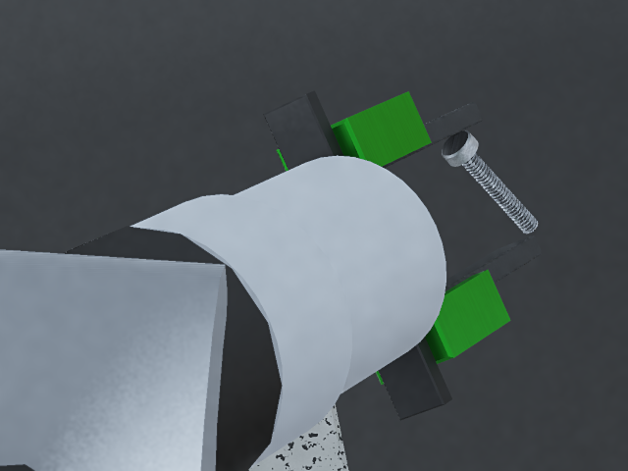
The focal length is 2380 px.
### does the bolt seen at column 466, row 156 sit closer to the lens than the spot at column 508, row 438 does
yes

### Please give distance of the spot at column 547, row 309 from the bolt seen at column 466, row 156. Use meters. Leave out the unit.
1.04

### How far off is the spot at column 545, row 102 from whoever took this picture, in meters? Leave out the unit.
1.88

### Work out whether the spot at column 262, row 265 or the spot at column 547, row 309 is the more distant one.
spot at column 547, row 309

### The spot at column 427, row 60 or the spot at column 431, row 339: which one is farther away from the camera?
spot at column 427, row 60

